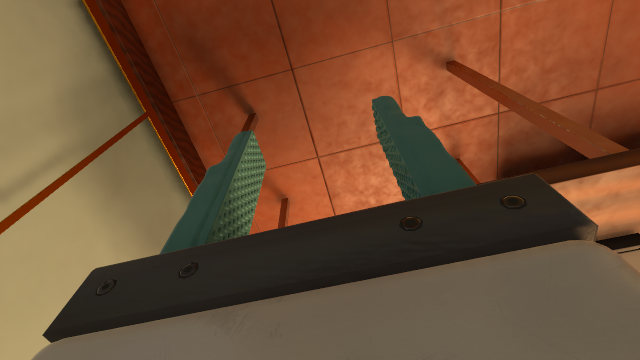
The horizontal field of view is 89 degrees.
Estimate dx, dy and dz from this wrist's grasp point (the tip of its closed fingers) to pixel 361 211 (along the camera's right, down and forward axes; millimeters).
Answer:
(12, 33, -108)

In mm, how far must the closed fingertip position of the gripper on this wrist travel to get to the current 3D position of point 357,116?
1102

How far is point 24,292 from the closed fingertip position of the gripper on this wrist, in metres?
0.743

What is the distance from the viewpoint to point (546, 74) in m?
1.189

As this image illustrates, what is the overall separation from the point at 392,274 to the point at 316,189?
4.453 ft

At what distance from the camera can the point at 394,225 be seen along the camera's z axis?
0.228 ft

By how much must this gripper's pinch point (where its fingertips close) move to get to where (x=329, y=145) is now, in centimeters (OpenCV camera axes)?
(4.0, -11.3, 112.9)

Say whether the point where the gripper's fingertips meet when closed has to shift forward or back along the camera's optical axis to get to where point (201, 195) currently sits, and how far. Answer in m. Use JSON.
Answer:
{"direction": "back", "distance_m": 0.057}

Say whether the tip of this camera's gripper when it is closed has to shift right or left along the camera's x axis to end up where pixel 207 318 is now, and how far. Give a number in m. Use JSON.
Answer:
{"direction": "left", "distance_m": 0.019}

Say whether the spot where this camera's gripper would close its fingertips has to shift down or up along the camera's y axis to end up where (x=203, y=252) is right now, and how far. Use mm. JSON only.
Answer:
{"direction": "down", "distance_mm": 43}

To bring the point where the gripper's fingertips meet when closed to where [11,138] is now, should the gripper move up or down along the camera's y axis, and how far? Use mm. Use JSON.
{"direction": "up", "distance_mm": 58}

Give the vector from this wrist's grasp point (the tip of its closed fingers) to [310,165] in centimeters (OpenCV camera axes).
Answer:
(-3.7, -3.4, 117.3)

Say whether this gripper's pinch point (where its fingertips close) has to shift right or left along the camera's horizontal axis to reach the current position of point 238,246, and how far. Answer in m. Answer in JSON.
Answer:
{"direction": "left", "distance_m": 0.017}

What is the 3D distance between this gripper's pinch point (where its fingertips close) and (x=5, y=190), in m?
0.746

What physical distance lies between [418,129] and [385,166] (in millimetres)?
1262

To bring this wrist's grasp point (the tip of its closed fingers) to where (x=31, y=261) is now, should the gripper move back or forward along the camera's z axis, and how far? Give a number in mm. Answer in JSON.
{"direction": "forward", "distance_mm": 458}

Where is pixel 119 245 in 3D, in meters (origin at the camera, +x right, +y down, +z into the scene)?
(-0.537, 0.175, 0.875)

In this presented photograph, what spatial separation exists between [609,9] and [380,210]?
4.915 ft

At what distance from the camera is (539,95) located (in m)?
1.228

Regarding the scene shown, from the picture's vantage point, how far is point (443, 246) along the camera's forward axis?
61 millimetres
